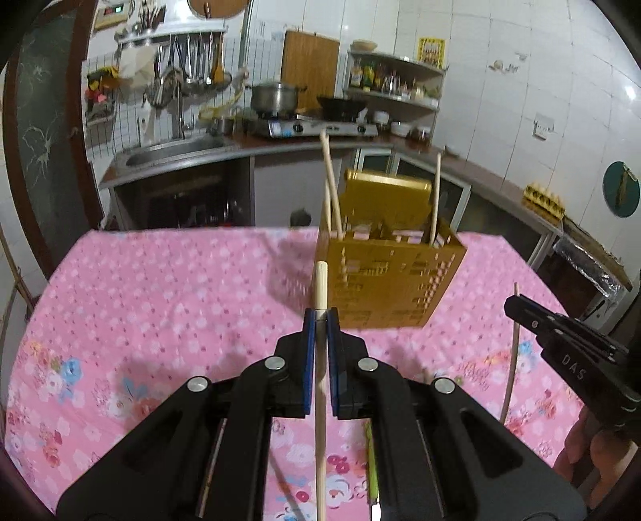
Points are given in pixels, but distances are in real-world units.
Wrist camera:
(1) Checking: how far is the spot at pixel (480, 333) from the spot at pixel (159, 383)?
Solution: ~0.412 meters
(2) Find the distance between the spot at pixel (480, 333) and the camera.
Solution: Estimated at 0.293 meters.
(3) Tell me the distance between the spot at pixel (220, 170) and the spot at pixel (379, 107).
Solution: About 1.446 meters, straight-line.
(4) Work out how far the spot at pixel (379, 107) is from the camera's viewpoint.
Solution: It's about 1.704 meters away.
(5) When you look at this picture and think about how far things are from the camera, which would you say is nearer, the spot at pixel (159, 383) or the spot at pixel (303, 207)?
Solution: It looks like the spot at pixel (159, 383) is nearer.
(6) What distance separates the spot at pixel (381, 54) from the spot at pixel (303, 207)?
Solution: They're about 1.250 meters apart.
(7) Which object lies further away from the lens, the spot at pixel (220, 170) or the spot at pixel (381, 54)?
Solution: The spot at pixel (381, 54) is the farther one.
